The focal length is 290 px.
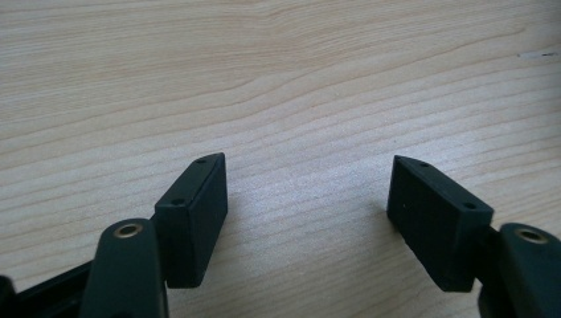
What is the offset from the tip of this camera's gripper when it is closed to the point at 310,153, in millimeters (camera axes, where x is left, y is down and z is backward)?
(-2, -9, -8)

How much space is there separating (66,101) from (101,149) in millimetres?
35

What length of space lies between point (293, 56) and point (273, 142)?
55 mm

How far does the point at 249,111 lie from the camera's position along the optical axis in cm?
13.1

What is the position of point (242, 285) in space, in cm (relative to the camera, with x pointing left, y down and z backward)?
(1.2, 4.2, -9.5)

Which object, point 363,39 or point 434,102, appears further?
point 363,39

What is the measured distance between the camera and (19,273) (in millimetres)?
95

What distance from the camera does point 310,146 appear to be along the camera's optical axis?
0.401 feet

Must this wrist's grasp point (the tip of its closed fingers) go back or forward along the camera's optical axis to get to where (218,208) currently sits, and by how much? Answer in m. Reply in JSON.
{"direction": "back", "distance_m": 0.029}

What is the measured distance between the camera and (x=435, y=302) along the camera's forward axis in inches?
3.65

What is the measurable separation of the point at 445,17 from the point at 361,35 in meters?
0.06

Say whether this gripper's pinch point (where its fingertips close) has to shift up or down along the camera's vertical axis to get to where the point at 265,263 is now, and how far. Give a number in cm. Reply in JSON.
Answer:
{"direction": "down", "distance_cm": 2.9}

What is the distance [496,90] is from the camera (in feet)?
0.46

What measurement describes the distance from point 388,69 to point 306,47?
44mm

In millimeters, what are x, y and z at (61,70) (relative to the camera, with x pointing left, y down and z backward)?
(109, -44, -142)

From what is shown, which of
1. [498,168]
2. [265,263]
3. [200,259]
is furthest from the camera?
[498,168]

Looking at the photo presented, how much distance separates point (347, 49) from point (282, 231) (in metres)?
0.10

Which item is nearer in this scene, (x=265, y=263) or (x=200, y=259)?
(x=200, y=259)

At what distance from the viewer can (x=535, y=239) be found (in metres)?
0.06

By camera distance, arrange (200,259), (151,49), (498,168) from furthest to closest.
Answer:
(151,49) → (498,168) → (200,259)

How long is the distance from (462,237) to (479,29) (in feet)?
0.51

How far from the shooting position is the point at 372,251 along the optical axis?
0.331ft

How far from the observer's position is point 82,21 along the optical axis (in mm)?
161

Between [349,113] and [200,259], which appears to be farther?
[349,113]

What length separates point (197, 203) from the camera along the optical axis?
0.221 feet

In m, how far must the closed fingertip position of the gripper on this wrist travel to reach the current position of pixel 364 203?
0.03

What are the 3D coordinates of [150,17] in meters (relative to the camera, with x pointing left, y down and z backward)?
(0.074, -0.081, -0.164)
